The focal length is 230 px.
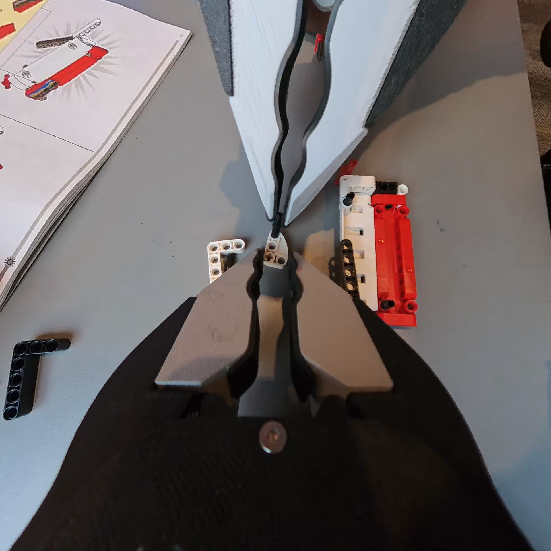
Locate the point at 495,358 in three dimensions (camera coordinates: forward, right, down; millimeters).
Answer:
(146, 139, 52)

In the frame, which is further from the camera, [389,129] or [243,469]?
[389,129]

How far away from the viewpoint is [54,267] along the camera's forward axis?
5.72 inches

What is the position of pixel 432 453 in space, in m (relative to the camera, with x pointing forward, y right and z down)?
(0.049, 0.033, 0.038)

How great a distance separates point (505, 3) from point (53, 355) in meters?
0.473

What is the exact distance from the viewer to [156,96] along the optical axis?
7.06 inches

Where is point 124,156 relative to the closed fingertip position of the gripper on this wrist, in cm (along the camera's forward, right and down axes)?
(1.4, -10.9, -7.1)

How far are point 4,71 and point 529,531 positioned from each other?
45.2 centimetres

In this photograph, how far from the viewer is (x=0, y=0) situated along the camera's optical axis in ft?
0.618

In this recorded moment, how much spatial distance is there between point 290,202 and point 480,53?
24.8 cm

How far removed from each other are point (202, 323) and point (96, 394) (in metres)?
0.102

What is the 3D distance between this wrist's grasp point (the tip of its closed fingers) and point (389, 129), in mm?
139

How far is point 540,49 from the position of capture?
0.842 feet

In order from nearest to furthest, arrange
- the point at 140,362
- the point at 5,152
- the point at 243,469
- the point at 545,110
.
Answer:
1. the point at 243,469
2. the point at 140,362
3. the point at 5,152
4. the point at 545,110

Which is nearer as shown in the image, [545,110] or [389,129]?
[389,129]

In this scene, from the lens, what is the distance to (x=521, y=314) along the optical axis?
153 mm

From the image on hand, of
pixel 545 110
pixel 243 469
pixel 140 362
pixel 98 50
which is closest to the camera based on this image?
pixel 243 469

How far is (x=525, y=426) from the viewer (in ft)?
0.451

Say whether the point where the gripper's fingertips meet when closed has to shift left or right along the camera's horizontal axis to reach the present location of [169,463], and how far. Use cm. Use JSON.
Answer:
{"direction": "left", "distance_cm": 2.1}

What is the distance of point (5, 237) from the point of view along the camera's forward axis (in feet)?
0.458

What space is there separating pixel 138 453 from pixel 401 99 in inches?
10.43

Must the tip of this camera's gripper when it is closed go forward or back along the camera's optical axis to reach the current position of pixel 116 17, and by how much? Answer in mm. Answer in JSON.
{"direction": "forward", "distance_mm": 40}

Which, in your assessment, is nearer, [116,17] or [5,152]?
[5,152]

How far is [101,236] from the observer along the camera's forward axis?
0.152 m

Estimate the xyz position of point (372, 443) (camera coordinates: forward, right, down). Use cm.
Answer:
(4.9, 2.0, 3.5)

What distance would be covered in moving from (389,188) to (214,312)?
0.144 metres

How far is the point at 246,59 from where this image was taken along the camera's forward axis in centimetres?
9.0
